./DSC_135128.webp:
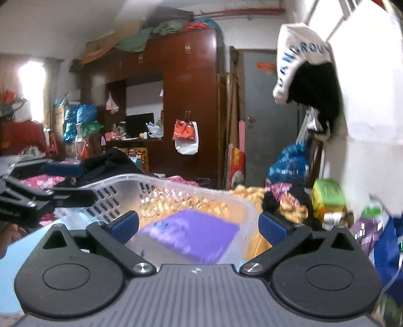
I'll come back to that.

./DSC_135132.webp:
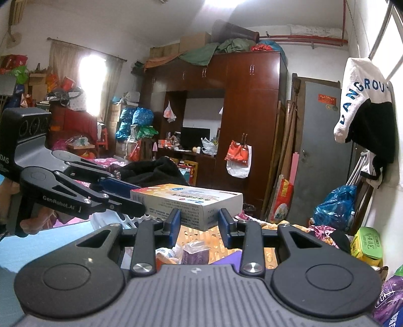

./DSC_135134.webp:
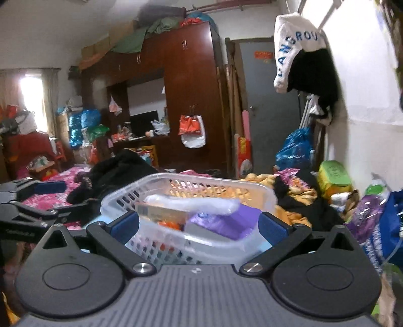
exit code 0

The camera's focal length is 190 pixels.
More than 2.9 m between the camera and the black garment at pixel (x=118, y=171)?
no
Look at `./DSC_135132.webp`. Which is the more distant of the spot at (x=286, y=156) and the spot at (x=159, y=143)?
the spot at (x=159, y=143)
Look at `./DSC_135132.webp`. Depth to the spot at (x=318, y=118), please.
about 2.02 m
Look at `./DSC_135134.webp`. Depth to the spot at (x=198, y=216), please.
about 0.27 m
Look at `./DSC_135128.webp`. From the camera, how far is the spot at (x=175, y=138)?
about 2.43 m
